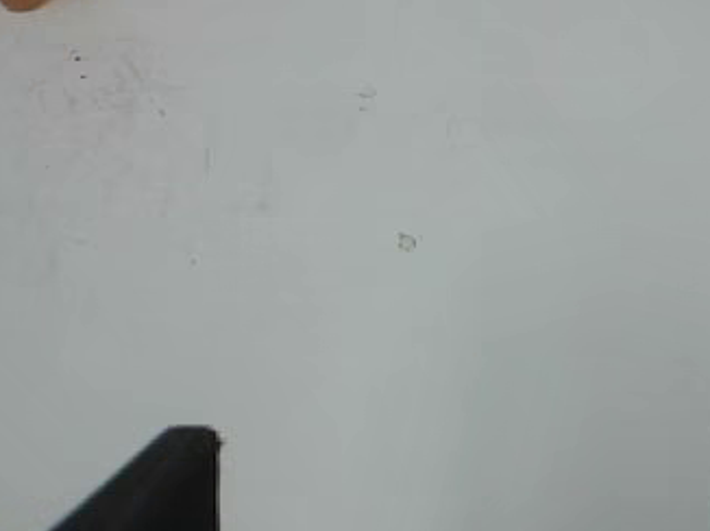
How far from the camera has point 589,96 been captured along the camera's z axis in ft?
1.484

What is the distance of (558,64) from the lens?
466mm

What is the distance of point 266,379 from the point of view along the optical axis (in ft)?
1.253

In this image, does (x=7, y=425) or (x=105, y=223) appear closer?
(x=7, y=425)

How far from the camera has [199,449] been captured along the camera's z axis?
0.111 meters

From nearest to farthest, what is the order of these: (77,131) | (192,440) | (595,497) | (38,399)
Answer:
(192,440) → (595,497) → (38,399) → (77,131)

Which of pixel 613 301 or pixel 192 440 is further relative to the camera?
pixel 613 301

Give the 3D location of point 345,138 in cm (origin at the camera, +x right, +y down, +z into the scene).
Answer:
(-0.4, -5.3, 45.0)

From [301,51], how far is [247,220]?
0.098 m

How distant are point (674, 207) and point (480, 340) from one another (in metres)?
0.099

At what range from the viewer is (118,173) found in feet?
1.467

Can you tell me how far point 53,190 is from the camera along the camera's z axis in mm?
444

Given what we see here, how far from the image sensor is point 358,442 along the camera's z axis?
14.30 inches

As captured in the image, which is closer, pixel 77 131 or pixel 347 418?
pixel 347 418

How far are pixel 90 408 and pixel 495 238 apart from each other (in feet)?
0.521

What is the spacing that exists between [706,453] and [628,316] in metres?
0.060

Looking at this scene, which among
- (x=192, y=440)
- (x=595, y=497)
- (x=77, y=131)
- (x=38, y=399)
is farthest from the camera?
(x=77, y=131)

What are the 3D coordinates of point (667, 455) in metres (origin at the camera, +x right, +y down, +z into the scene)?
(0.104, 0.064, 0.348)

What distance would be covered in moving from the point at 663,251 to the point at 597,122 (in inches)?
2.82

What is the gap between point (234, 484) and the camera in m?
0.359

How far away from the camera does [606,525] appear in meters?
0.336

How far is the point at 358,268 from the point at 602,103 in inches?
5.20

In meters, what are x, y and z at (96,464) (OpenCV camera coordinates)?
(-0.085, 0.066, 0.369)
